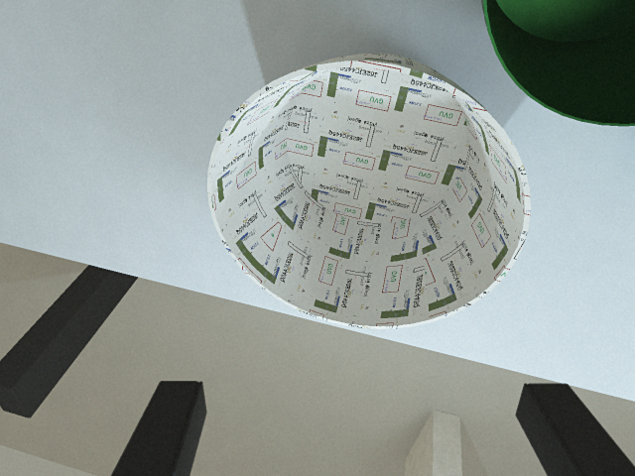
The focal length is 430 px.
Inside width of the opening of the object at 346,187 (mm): 225
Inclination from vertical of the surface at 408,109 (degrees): 90
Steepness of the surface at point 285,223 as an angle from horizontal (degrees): 76
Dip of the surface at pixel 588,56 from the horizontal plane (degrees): 83
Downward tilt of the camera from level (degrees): 50
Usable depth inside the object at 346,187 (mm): 117
